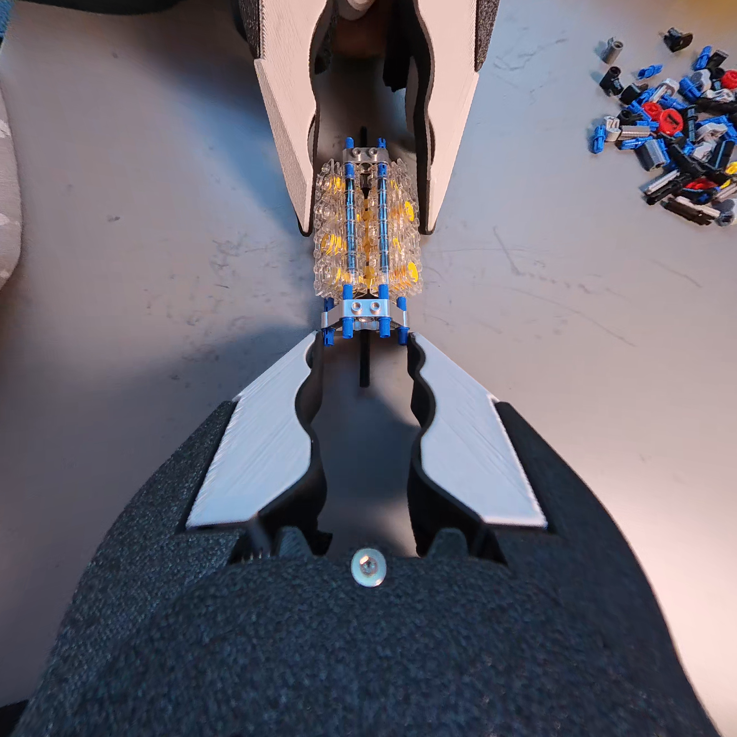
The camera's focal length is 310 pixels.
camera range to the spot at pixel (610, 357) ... 15.6 cm
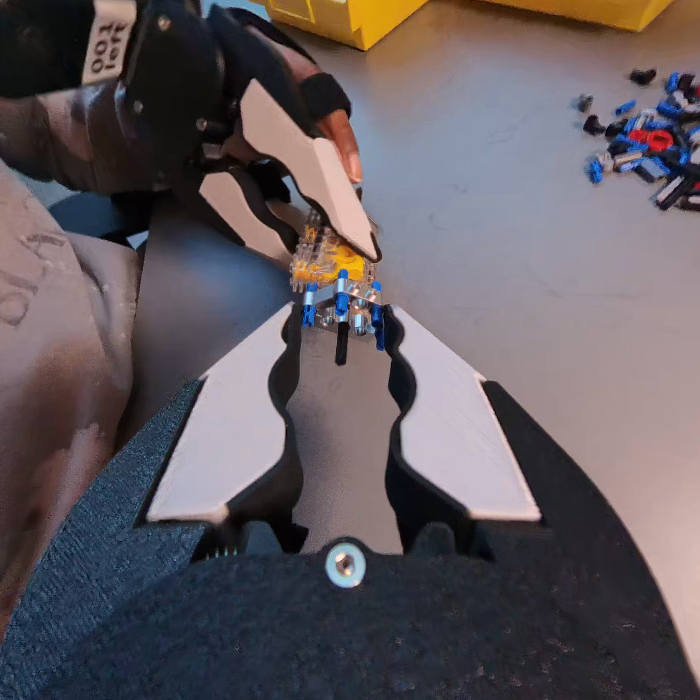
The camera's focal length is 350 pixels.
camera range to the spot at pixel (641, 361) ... 19.2 cm
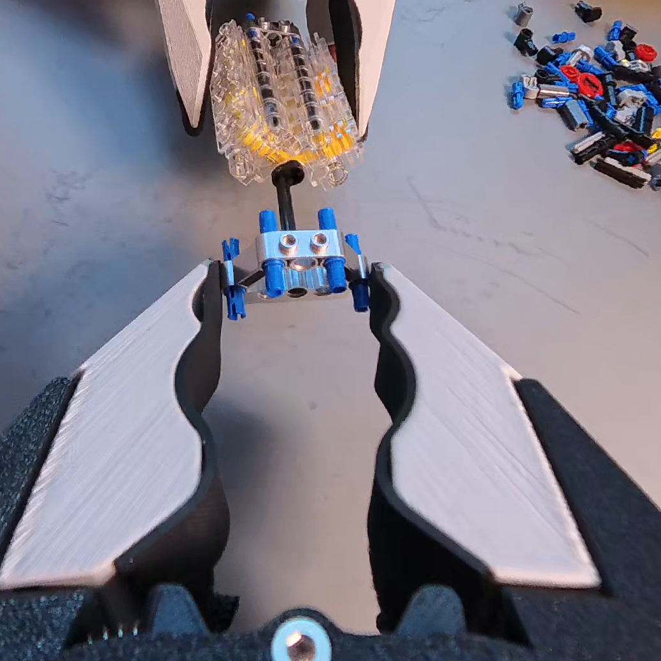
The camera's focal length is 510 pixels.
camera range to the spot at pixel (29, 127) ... 21.0 cm
